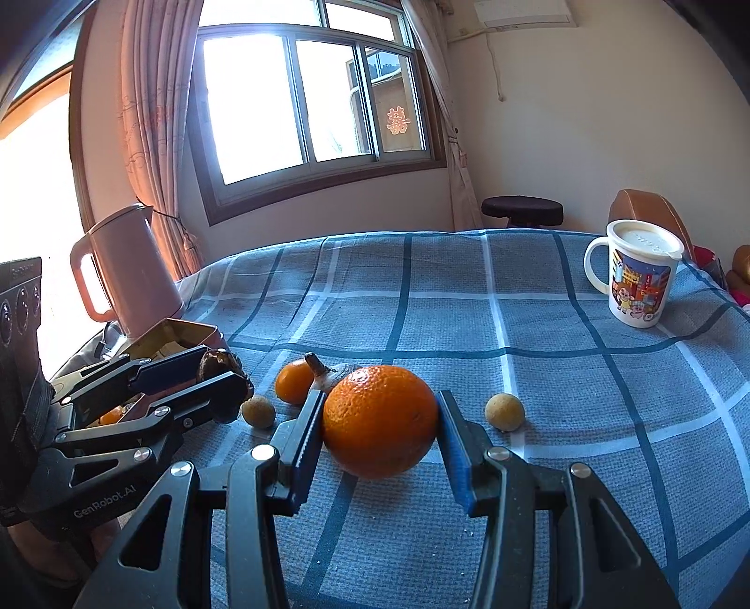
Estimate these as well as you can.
### Horizontally in the camera view, the space between the pink kettle and the orange seen at (381,413) lies on which side of the orange seen at (381,413), right or left?
[a] right [b] left
b

### Would denying that the small yellow fruit seen at (504,413) is to the left of the pink kettle be a mistake?
[a] yes [b] no
b

### If the small yellow fruit seen at (504,413) were pushed directly away from the orange seen at (381,413), would it move to the right or left in the image?
[a] right [b] left
a

### Lowering the maximum range of a depth filter until one of the small yellow fruit seen at (504,413) or the pink kettle is dropped, which goes first?
[a] the pink kettle [b] the small yellow fruit
a

